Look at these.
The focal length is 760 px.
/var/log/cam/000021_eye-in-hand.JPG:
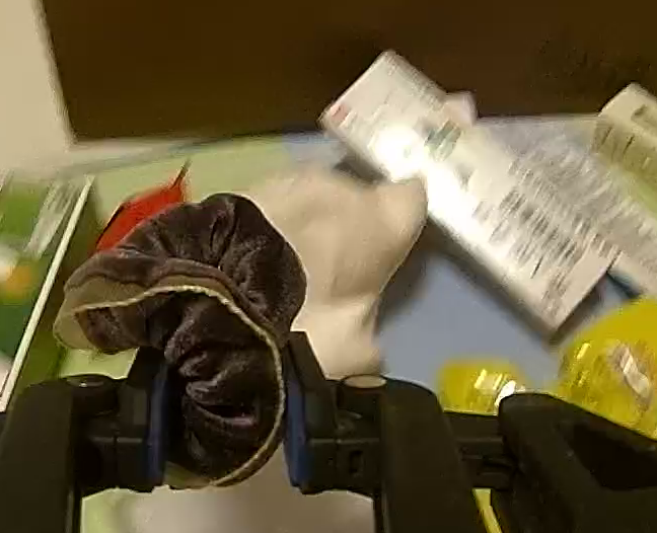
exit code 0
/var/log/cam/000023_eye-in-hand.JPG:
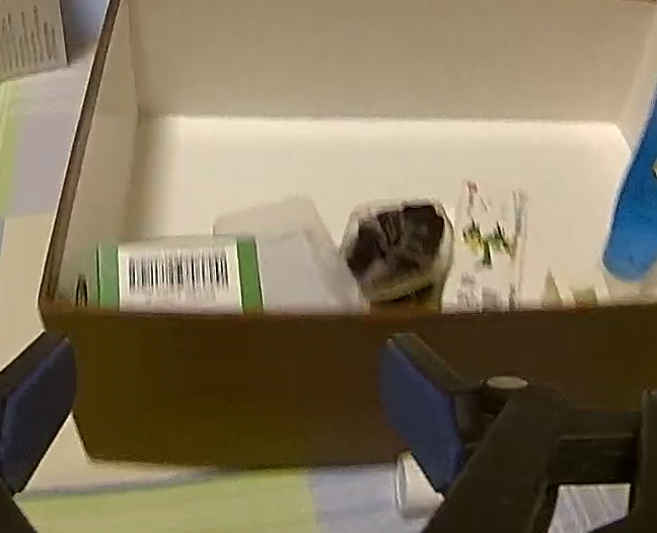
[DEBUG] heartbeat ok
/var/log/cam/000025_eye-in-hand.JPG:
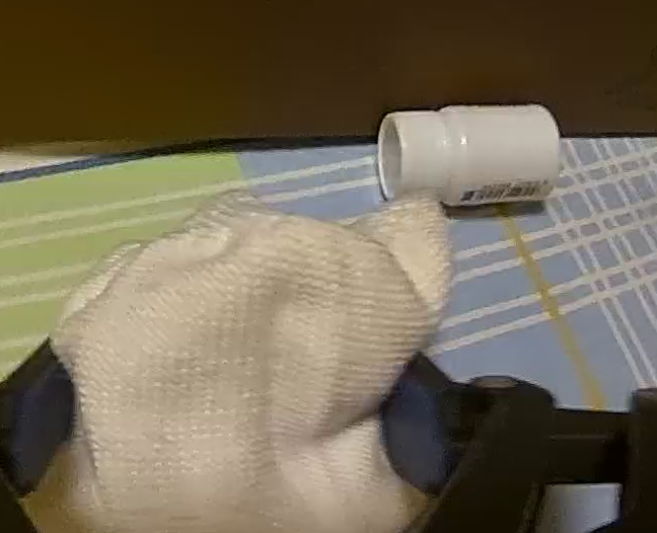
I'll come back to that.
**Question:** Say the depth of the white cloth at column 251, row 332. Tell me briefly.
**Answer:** 4.7 in, roughly.

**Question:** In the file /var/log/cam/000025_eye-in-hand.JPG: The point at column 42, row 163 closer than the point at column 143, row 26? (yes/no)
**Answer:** no

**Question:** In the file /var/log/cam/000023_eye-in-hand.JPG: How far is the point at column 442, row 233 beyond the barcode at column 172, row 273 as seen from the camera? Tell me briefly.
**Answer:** Depth difference is 4.5 in.

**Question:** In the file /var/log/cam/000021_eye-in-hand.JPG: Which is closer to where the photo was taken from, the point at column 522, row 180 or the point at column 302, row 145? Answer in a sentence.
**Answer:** It looks like the point at column 522, row 180 is nearer.

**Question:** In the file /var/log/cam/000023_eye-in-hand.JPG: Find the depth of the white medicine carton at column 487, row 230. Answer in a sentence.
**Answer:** The white medicine carton at column 487, row 230 sits about 15.7 in away.

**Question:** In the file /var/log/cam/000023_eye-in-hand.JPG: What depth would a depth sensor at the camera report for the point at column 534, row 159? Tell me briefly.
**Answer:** Roughly 18.9 in from the viewpoint.

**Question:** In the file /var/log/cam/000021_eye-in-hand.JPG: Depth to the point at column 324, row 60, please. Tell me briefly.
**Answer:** 12.2 in or so.

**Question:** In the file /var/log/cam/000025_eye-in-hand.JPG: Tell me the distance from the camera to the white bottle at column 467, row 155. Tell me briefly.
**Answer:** The depth is 7.7 in.

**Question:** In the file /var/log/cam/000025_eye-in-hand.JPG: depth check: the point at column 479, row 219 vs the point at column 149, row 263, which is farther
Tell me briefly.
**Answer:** The point at column 479, row 219, by depth.

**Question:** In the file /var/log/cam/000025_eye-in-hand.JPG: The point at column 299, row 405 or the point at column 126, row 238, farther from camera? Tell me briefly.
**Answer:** Probably the point at column 126, row 238.

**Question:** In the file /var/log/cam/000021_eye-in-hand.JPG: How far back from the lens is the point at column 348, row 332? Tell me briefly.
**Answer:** 10.3 in or so.

